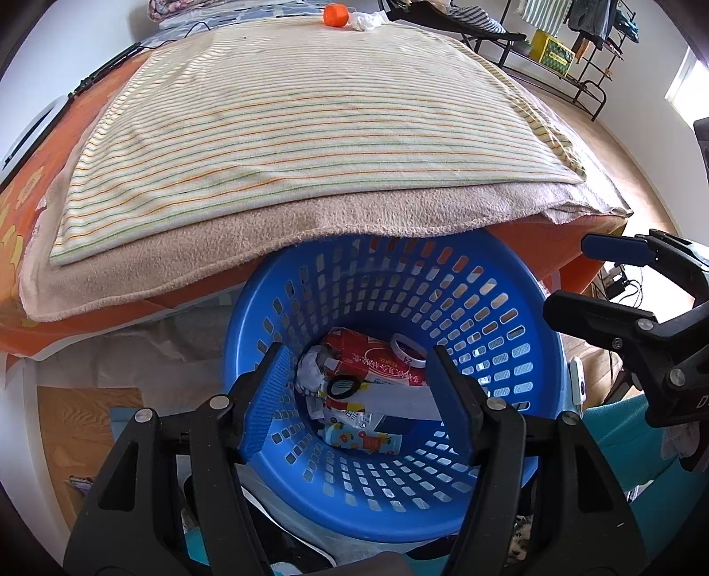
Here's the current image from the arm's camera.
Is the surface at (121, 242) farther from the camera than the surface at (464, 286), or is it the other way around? surface at (464, 286)
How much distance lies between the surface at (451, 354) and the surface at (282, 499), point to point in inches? 11
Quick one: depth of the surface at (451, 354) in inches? 13
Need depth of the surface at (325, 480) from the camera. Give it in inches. 6
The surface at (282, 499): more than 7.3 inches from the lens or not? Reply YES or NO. NO
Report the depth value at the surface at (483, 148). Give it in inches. 7
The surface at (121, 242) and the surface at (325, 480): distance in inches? 8
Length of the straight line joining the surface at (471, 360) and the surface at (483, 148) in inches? 9
